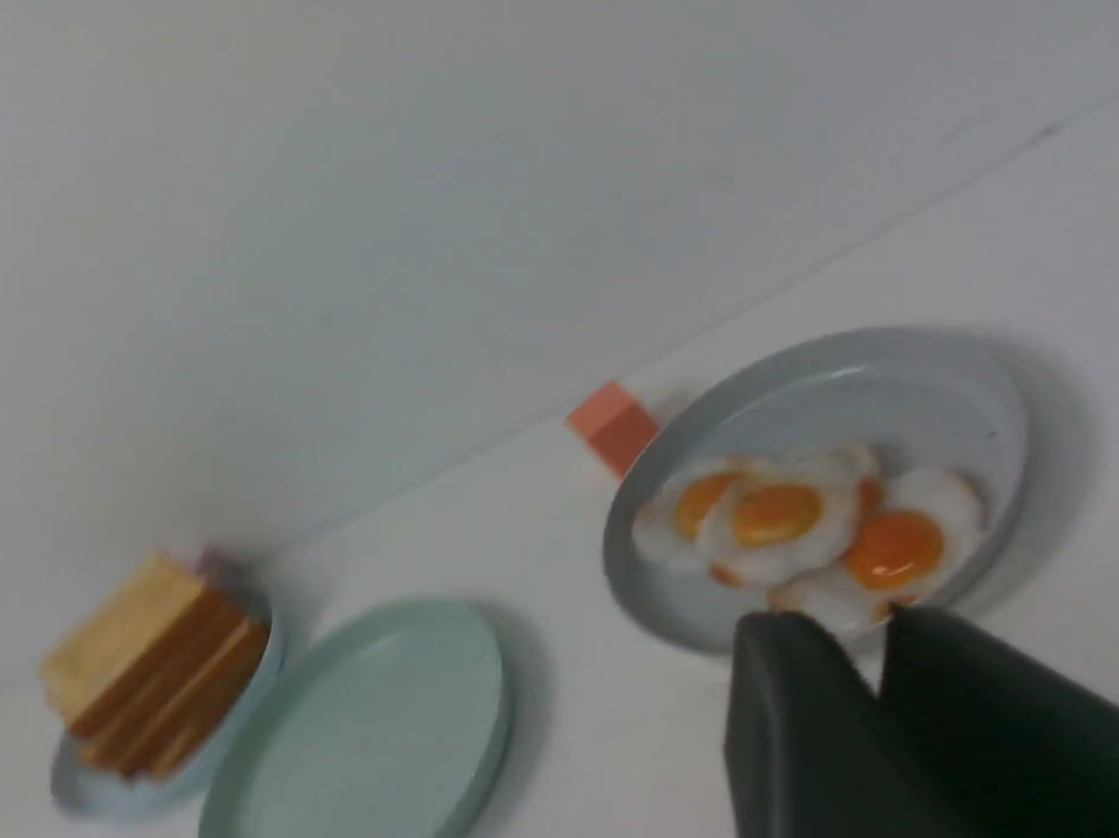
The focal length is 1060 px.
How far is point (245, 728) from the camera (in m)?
0.580
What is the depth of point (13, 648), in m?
0.891
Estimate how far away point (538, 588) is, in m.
0.538
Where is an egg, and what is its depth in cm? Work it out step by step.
Location: (779, 515)
Edge pixels: (702, 553), (879, 481)
Apparent size = √((879 − 702)² + (553 − 481)²) = 191 px
True size ≈ 7.9 cm
Distance from the camera = focal length × true size ÷ apparent size = 1060 × 7.9 ÷ 191 = 43.8 cm
